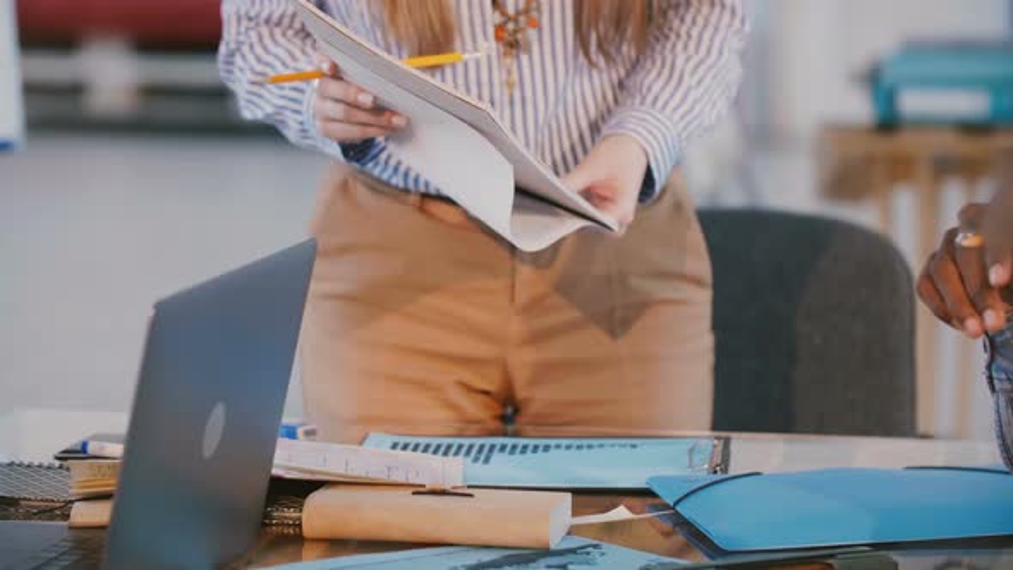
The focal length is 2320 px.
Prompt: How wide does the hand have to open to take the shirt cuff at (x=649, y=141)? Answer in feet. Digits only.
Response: 0.2

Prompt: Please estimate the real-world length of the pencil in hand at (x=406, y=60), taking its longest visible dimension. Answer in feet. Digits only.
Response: 0.6

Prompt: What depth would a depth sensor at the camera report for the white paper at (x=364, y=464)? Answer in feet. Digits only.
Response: 6.0

